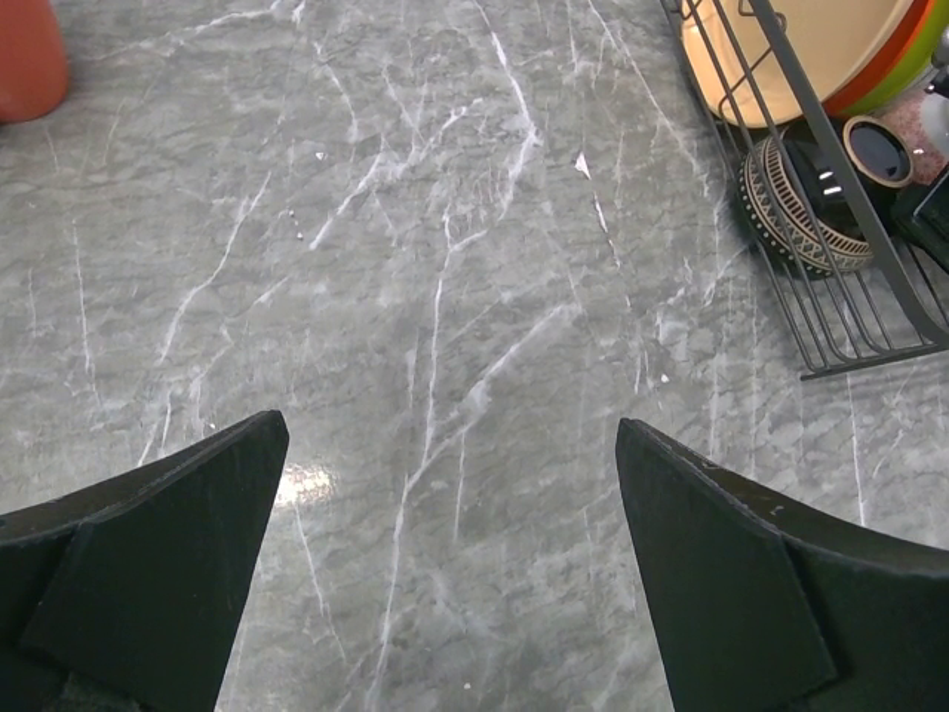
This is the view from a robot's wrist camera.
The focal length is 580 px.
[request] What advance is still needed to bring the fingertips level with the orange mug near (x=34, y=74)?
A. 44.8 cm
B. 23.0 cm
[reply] B
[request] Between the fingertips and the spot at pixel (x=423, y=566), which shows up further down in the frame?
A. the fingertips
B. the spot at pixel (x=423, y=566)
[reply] B
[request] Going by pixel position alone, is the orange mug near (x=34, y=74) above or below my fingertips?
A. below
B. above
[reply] B
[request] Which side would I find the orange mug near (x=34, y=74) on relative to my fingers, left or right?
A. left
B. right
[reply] A
